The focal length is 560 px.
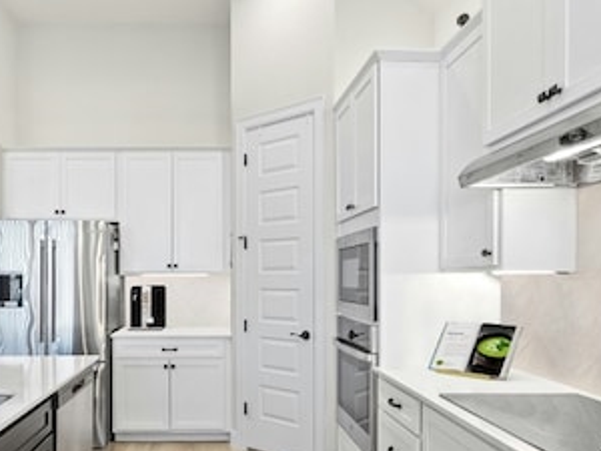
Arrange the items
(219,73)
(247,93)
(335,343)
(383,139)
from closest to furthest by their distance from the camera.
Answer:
(383,139), (335,343), (247,93), (219,73)

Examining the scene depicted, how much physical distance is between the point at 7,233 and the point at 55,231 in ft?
1.18

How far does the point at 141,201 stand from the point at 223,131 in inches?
41.1

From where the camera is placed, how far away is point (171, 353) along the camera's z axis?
4.29 m

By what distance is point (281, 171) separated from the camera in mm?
4039

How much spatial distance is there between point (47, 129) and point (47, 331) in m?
1.95

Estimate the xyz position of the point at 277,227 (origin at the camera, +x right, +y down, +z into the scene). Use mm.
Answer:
(-185, 25, 4008)

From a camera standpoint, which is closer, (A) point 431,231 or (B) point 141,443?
(A) point 431,231

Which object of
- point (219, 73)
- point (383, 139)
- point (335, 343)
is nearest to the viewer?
point (383, 139)

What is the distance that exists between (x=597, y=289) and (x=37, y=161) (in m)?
4.04

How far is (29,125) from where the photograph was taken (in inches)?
192

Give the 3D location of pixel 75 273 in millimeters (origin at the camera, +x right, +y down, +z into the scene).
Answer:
(-1720, 365, 4041)

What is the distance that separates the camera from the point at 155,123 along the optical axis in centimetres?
504

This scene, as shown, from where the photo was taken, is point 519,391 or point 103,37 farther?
point 103,37

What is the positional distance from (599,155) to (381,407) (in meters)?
1.43

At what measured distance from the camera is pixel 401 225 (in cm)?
297

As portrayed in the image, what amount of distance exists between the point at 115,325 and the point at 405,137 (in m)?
2.72

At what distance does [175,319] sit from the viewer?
487 centimetres

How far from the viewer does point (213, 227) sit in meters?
4.64

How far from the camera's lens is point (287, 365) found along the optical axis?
387cm

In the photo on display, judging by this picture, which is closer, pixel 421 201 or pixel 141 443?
pixel 421 201

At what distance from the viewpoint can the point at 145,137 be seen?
5.02 meters

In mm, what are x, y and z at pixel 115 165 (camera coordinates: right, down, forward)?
(-1562, -495, 4569)
